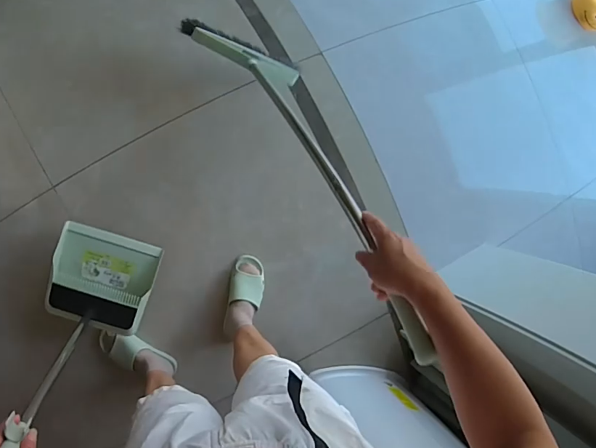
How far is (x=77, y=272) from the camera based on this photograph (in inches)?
41.27

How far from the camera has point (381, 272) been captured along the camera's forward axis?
50.9cm

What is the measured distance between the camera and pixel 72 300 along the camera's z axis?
0.97m

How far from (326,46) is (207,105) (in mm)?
424

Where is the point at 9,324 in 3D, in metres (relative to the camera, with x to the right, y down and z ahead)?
(-0.782, 0.259, 1.011)

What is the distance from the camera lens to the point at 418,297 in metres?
0.46

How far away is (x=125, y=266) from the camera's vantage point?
3.612ft

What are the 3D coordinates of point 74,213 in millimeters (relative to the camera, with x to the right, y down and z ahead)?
(-601, -43, 1110)

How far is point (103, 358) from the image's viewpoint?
112.1 centimetres

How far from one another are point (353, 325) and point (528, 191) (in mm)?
808

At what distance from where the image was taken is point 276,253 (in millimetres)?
1265

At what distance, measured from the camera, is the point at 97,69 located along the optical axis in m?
1.08

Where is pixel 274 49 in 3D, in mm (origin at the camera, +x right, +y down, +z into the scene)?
(-41, -490, 1190)

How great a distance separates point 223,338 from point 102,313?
360 mm

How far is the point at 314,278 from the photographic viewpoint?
4.275 feet
